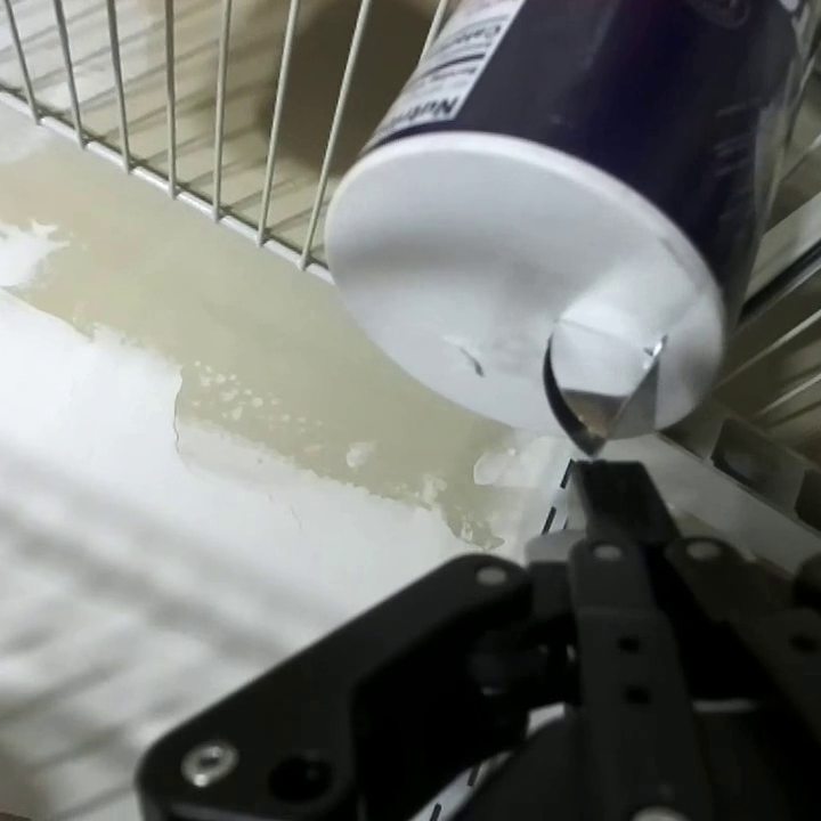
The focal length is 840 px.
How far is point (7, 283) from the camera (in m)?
0.426
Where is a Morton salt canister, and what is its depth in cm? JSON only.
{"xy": [554, 192], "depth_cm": 13.9}
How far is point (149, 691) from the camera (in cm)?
37.8
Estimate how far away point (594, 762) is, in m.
0.077
